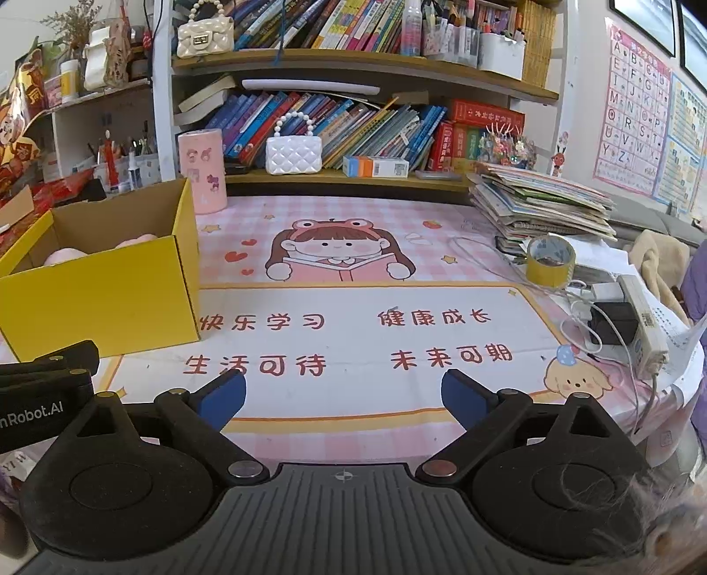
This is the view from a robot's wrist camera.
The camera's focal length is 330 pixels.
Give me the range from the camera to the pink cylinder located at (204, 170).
I'd say 55.2 cm.
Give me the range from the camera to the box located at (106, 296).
I'd say 24.4 cm.
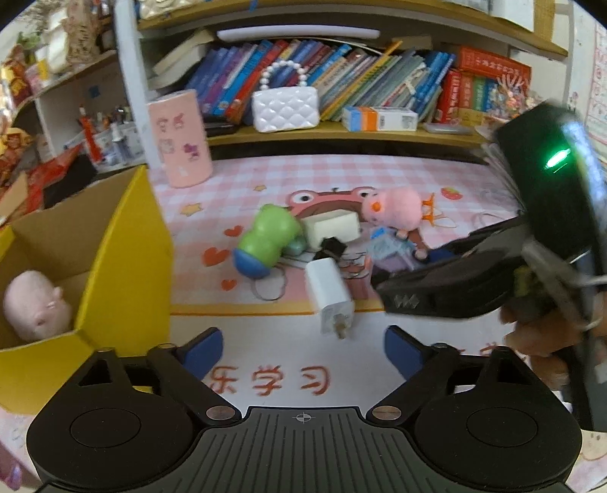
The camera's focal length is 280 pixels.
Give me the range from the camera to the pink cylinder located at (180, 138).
I'd say 39.2 cm.
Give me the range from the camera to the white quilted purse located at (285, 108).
I'd say 47.8 cm.
